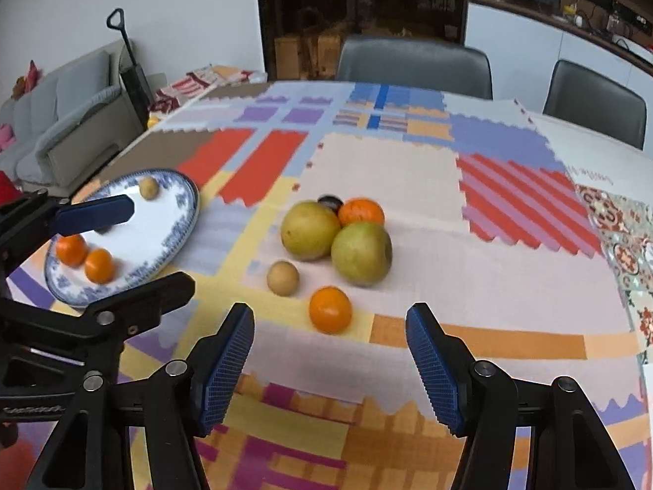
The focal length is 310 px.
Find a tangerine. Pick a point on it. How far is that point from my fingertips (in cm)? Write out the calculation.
Where the fingertips would meet: at (332, 310), depth ≈ 12.9 cm
Tangerine: at (328, 306), depth ≈ 20.3 cm
Ahead = object depth - fingertip depth = 20.3 - 12.9 = 7.4 cm
Right of the fingertips ≈ -0.2 cm
Down from the fingertips ≈ 1.8 cm
Straight-line distance = √(ahead² + right² + down²) = √(7.4² + (-0.2)² + 1.8²) = 7.6 cm
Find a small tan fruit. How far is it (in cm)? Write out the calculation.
Location: (282, 275)
Opposite edges: (282, 260), (282, 296)
Size in the image = 296 - 260 = 36 px
Actual size ≈ 2.8 cm
Depth = focal length · actual size / size in the image = 310 · 2.8 / 36 = 24.1 cm
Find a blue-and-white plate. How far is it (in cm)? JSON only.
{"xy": [142, 245], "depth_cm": 27.5}
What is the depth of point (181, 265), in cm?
26.3
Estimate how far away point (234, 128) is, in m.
0.472
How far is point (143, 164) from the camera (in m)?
0.408
